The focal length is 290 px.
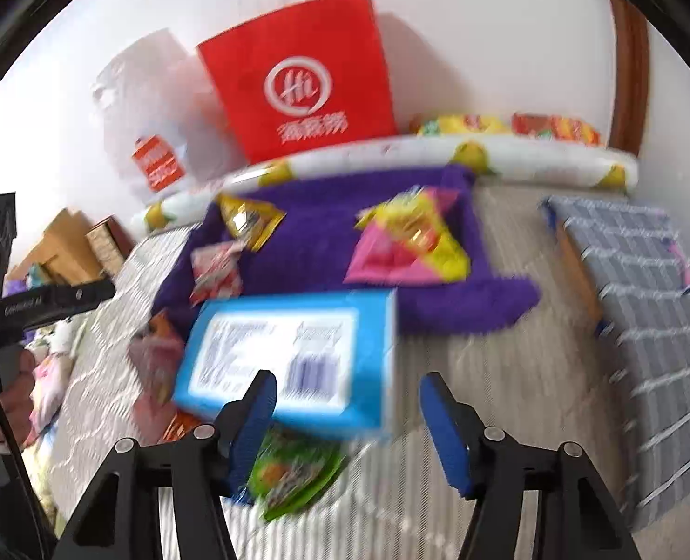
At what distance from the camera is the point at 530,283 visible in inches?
7.07

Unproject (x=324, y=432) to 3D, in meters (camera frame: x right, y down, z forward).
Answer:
(-0.013, 0.093, 0.159)

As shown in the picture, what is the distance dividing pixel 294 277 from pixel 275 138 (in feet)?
0.73

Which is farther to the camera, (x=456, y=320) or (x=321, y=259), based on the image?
(x=321, y=259)

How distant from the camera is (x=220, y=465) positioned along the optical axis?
0.06 meters

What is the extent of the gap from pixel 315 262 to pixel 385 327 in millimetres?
151

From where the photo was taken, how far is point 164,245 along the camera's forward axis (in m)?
0.43

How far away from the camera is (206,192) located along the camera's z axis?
38.1 centimetres

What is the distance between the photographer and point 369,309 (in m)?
0.18

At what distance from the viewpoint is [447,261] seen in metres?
0.23

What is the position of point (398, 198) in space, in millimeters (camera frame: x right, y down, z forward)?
(44, -69, 233)

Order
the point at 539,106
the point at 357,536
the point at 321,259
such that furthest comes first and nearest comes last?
1. the point at 539,106
2. the point at 321,259
3. the point at 357,536

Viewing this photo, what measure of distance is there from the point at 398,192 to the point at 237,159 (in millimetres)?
271

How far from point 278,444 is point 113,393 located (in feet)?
0.88

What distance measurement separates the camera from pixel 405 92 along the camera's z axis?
15.55 inches

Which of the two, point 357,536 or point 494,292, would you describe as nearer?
point 357,536

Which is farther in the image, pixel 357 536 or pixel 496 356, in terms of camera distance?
pixel 496 356

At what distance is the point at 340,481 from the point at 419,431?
6.6cm

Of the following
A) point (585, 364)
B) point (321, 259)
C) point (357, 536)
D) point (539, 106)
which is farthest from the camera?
point (539, 106)

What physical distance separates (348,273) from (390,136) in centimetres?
22.3

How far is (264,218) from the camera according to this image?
0.35m

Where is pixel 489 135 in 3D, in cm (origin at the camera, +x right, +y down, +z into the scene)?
(18.0, -18.7, 29.7)

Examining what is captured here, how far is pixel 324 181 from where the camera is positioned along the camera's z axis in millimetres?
353
